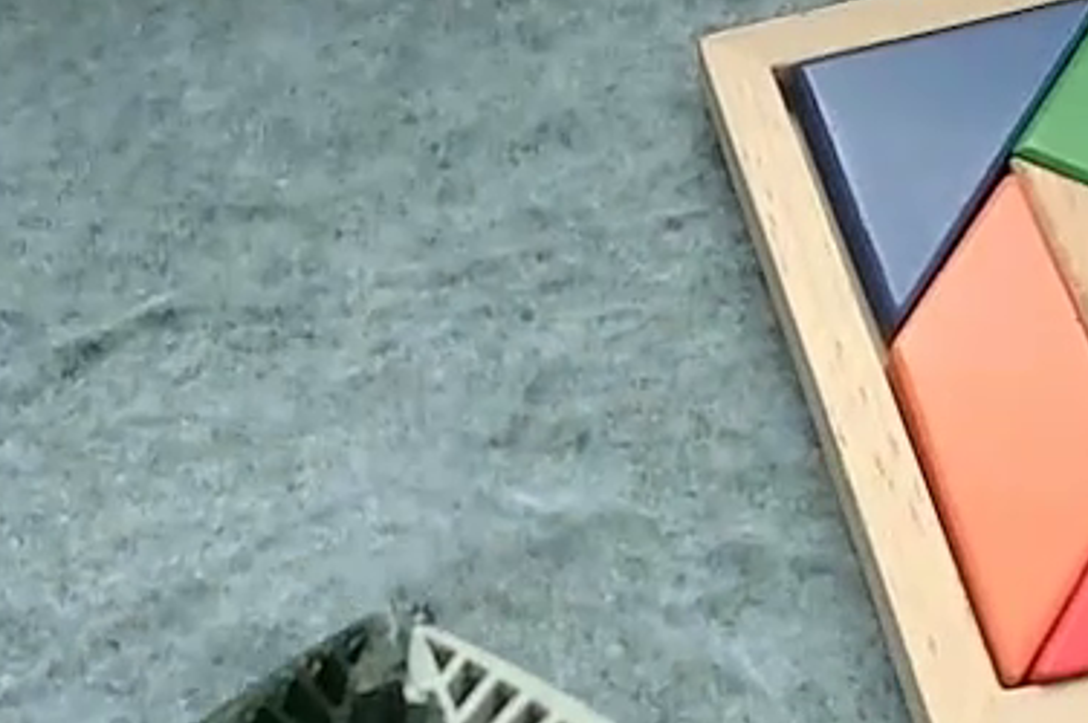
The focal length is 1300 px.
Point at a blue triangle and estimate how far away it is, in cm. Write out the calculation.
Position in the image: (912, 122)
Edges: (820, 61), (997, 172)
Size in the image = sqrt((997 - 820)**2 + (172 - 61)**2) = 209 px
True size ~ 3.2 cm
Distance = focal length * true size / size in the image = 1300 * 3.2 / 209 = 19.9 cm
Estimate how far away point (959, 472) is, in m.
0.170
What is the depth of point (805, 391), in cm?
18.3
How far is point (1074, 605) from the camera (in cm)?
16.0
